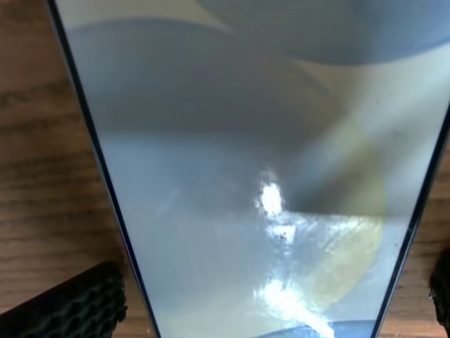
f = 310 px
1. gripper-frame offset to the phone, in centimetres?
right: 0.0, up: 5.6, back: 0.8
